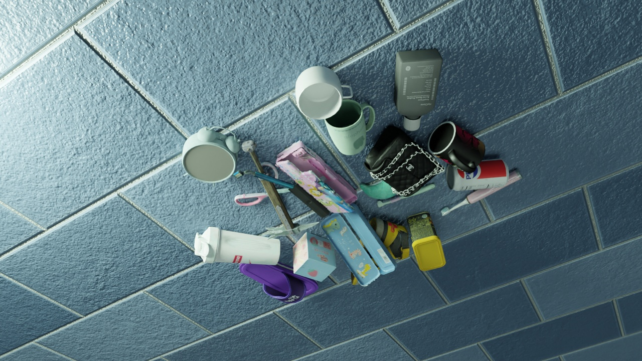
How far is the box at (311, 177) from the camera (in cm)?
110.1
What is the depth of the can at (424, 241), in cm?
125.3
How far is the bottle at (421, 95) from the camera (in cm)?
96.1
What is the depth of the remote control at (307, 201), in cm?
116.9
